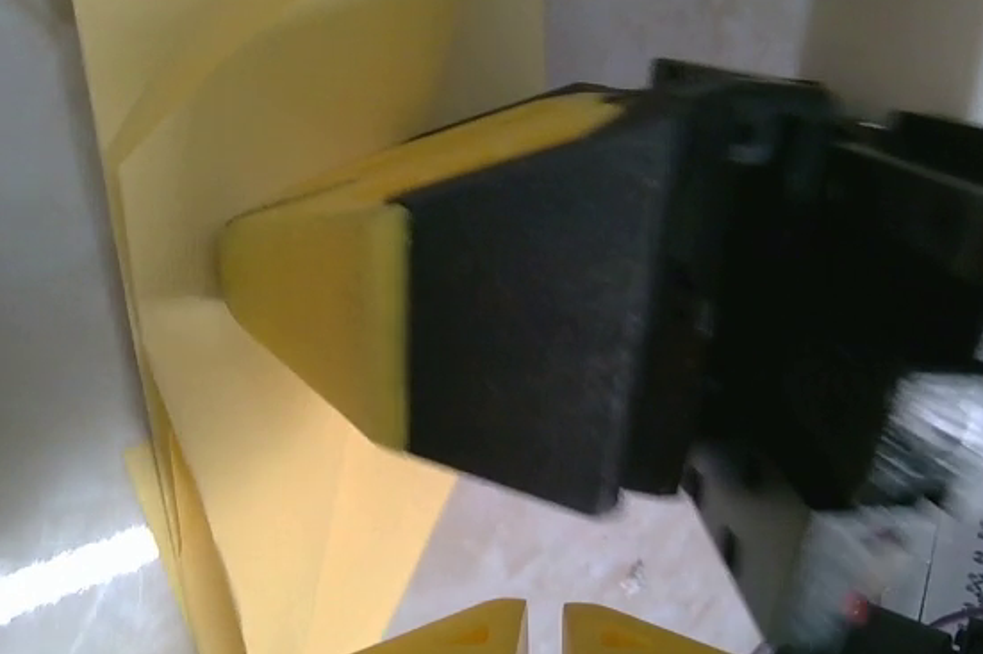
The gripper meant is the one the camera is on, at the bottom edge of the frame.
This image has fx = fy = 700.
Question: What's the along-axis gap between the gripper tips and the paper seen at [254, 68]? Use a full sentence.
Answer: In the pointing direction, the distance still to close between the jaws and the paper seen at [254, 68] is 5.0 cm.

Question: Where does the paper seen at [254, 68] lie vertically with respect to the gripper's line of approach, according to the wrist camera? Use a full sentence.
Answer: In the end effector frame, the vertical misalignment between the approach axis and the paper seen at [254, 68] is 6.8 cm up.

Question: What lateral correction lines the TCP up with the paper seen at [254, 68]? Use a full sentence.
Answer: The TCP must translate sideways to align with the paper seen at [254, 68], by 4.6 cm to the left.

